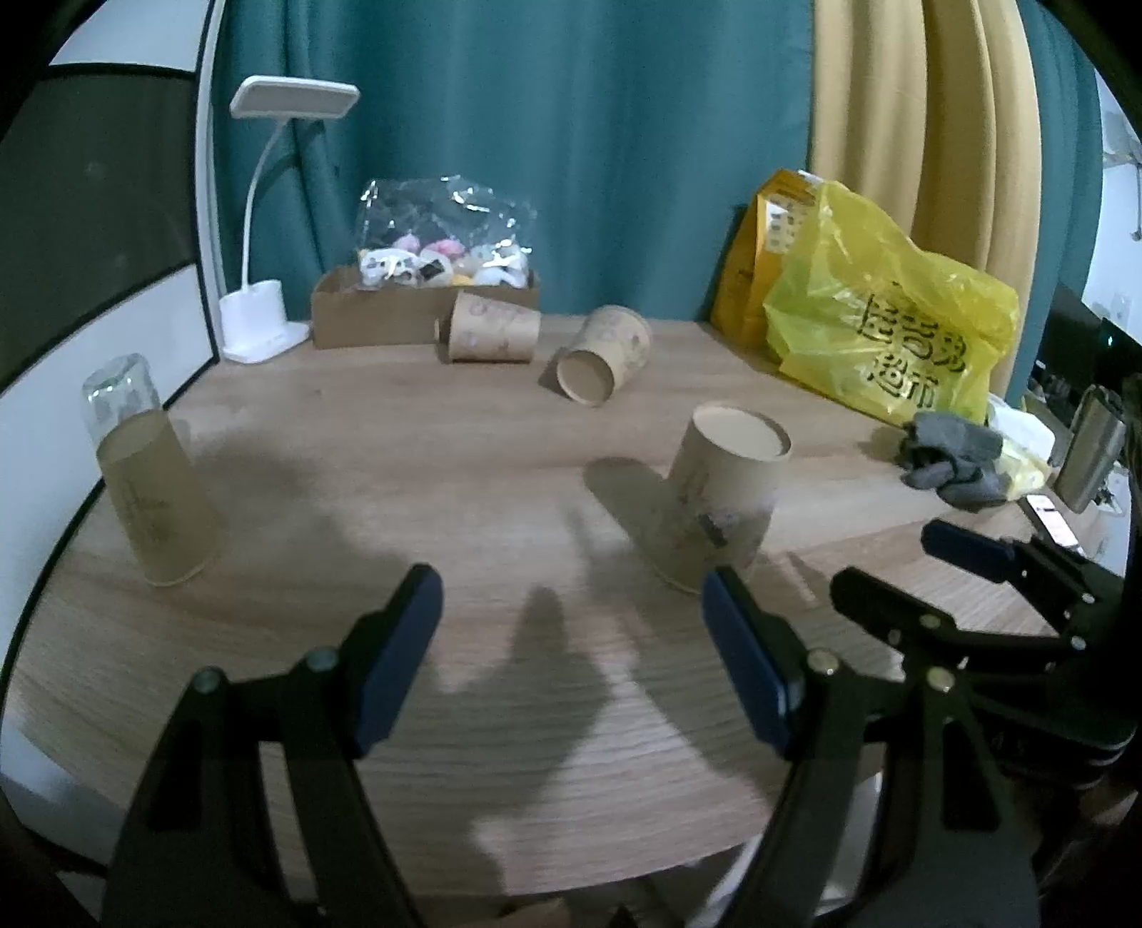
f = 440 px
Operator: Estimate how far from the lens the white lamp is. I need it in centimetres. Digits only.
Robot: 40.0
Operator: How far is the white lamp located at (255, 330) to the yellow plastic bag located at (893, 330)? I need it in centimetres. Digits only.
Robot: 74.5
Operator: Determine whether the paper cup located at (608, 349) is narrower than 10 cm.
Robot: yes
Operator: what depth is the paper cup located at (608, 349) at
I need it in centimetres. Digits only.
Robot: 34.6
